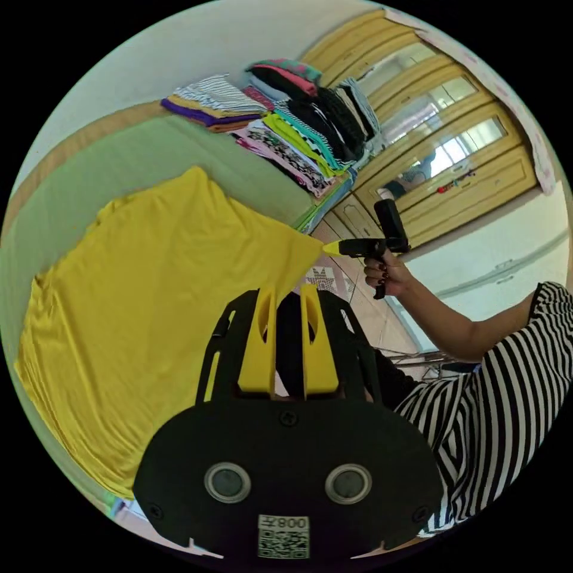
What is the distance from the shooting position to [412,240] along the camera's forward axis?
1319 mm

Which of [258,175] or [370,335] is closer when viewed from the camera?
[258,175]

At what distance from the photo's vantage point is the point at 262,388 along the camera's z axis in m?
0.061

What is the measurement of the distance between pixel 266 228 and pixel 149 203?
0.348 m

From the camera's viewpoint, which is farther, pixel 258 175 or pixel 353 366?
pixel 258 175

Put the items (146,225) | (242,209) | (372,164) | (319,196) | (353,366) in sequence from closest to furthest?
(353,366), (146,225), (242,209), (319,196), (372,164)

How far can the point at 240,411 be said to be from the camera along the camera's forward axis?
48 mm

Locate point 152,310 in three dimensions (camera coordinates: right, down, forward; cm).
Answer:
(-29.7, 3.9, 29.3)

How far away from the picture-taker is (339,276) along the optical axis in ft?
5.335

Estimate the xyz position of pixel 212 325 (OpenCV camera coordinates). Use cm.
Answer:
(-17.6, 7.6, 36.1)

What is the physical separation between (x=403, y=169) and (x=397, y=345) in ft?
6.957

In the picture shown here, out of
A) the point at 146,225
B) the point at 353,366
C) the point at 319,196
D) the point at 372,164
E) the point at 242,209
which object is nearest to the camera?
the point at 353,366

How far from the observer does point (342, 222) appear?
1509 millimetres

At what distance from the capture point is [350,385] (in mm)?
62

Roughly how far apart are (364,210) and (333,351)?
164.3cm

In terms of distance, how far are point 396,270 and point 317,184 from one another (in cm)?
58.5

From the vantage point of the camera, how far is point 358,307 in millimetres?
1684

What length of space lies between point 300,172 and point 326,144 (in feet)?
0.577

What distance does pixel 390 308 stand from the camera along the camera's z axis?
2.094 meters

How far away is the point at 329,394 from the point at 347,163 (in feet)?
2.842

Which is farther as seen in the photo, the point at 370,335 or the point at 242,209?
the point at 370,335

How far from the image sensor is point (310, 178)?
64.9 cm

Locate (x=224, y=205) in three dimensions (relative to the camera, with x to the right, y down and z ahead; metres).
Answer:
(-0.187, -0.252, 0.428)
